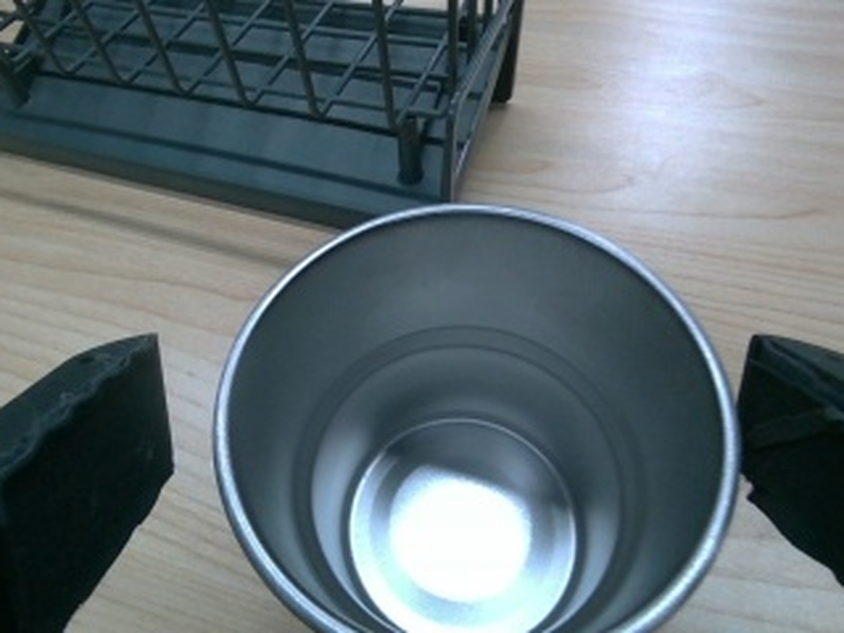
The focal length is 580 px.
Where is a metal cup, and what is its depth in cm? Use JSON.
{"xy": [476, 436], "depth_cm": 14.1}
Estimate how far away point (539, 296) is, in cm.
11.5
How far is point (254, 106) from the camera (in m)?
0.227
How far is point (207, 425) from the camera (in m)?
0.182
